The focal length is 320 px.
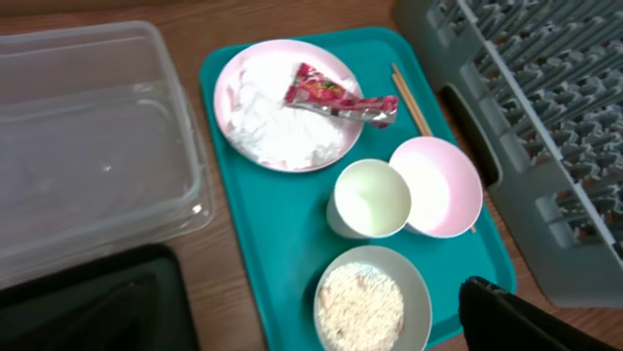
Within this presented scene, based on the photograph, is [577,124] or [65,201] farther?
[577,124]

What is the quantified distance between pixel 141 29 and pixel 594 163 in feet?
1.899

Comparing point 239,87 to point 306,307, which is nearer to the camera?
point 306,307

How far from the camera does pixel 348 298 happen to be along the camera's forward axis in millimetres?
334

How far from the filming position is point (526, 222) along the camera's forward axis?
0.393 m

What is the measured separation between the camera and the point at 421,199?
1.296ft

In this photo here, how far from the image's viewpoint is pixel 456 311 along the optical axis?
0.366 meters

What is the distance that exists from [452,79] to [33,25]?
0.538 metres

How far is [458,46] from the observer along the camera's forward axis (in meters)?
0.410

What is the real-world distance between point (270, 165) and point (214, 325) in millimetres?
176

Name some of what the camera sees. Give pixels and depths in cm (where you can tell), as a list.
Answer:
- red wrapper (335, 93): 39.0 cm
- black tray (88, 302)
- chopsticks (409, 97): 44.3 cm
- teal tray (268, 258): 34.6 cm
- cup (368, 199): 36.0 cm
- clear tub (88, 146)

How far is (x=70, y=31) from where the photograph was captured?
27.8 cm

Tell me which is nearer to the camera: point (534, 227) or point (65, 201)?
point (65, 201)

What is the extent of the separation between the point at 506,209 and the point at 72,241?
1.546ft

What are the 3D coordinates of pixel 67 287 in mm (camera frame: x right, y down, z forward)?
(-236, 106, 302)

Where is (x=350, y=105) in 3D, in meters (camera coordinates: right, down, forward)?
(0.046, -0.085, 0.379)

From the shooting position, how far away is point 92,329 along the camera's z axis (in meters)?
0.066

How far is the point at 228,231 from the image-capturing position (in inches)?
13.80
